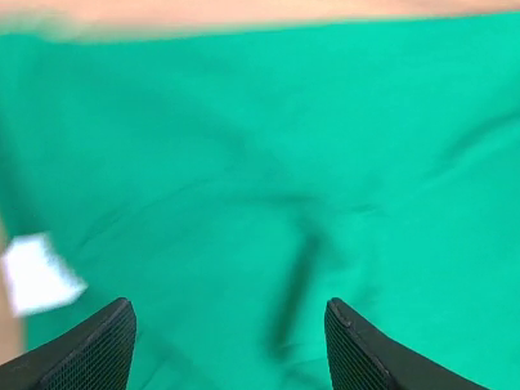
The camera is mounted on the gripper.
- The white label vs the green t-shirt, which is nearer the lens?
Options: the green t-shirt | the white label
- the white label
- Is the white label's width bigger than 1.6 in?
Options: No | Yes
- No
